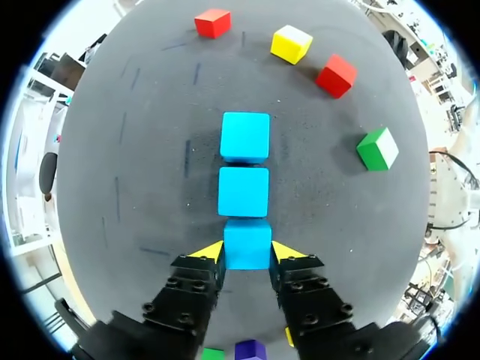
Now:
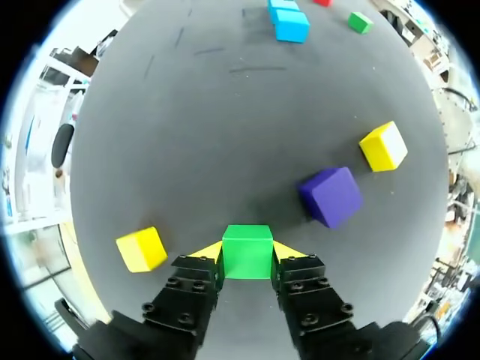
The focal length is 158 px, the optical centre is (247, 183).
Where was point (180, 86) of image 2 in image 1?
[145, 283]
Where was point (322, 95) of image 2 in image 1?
[261, 309]
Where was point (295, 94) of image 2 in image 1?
[237, 310]
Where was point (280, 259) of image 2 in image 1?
on the gripper
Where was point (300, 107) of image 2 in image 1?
[239, 318]
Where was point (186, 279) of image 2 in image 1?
on the gripper
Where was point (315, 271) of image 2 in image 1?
on the gripper
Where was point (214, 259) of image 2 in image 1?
on the gripper
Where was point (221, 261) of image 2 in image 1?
on the gripper
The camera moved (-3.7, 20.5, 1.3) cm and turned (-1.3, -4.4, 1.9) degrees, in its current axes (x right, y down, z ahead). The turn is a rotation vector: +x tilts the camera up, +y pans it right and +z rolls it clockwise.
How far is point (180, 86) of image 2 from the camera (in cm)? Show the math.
Same point in image 1: (145, 283)
Lens distortion: too large to triangulate
Estimated depth ≈ 12.0 cm
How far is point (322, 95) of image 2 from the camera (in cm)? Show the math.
Same point in image 1: (261, 309)
Lens distortion: too large to triangulate
Estimated depth ≈ 11.3 cm
